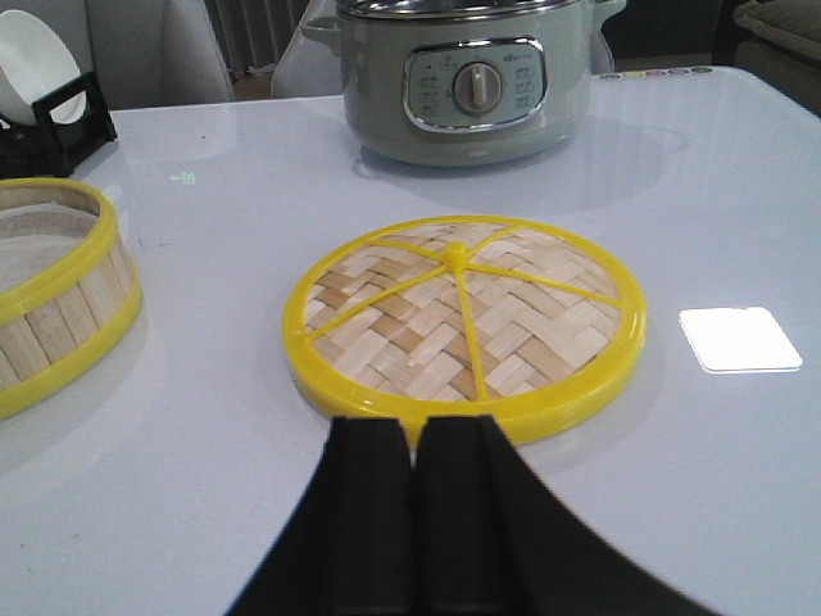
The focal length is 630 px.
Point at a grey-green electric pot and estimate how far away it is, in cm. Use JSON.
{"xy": [454, 82], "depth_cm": 52.3}
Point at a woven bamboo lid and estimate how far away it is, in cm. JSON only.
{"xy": [508, 320], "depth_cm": 34.5}
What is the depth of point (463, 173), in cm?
59.9
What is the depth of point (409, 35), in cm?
51.9
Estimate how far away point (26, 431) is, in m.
0.35
